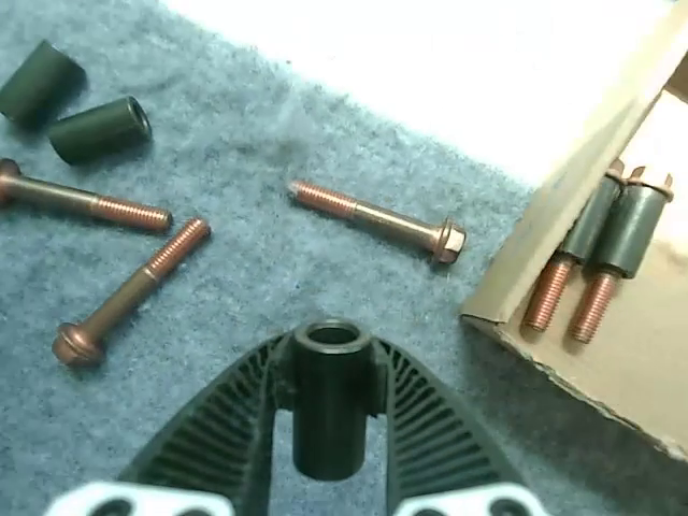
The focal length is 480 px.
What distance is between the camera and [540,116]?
0.21m

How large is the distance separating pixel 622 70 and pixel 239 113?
16.7 centimetres

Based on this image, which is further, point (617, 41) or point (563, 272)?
point (617, 41)

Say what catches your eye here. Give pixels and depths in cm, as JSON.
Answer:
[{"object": "black sleeve", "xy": [329, 414], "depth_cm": 11.5}]

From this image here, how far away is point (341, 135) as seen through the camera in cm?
20.8

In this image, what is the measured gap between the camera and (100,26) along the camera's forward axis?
20.8 cm

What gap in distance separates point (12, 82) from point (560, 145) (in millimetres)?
226

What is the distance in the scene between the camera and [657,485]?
0.20 meters

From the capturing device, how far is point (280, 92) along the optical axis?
20.8 centimetres

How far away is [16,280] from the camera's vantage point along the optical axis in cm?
19.9

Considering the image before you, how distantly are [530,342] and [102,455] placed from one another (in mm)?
179

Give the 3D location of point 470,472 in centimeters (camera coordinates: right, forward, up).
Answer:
(1.9, 8.1, -3.6)

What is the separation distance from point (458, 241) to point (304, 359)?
0.325 ft

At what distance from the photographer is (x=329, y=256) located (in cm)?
20.3

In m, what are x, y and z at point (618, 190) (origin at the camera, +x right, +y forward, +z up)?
(0.104, 0.192, 0.027)

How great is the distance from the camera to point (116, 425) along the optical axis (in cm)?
19.6
